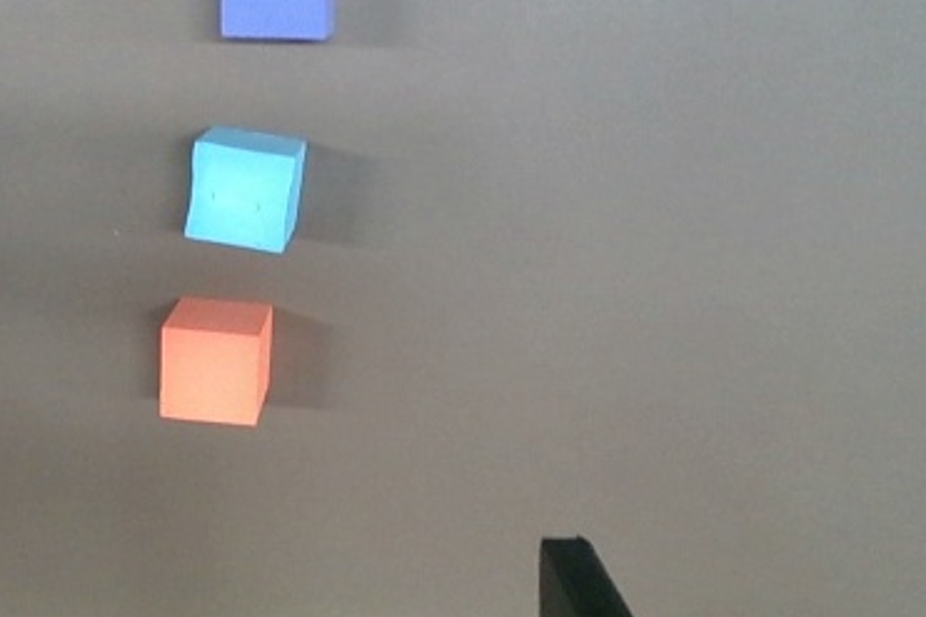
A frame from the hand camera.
If a hook dragged the blue block at (245, 171) horizontally until it lined up with the picture's centre, would it move left or right?
=> Right.
If this photo were rotated 90 degrees counterclockwise, would the orange block at (210, 338) end up nearer the bottom or top?
=> Bottom.
Treating the picture as a map oriented with north at the top, which is further south: the blue block at (245, 171) or the orange block at (210, 338)?
=> The orange block.
If a horizontal line swept down the image from its top edge, which would it touch first, the blue block at (245, 171) or the orange block at (210, 338)?
=> The blue block.
Swinging the camera right or left would put the blue block at (245, 171) farther from the centre of view. Which is it?
=> Right.
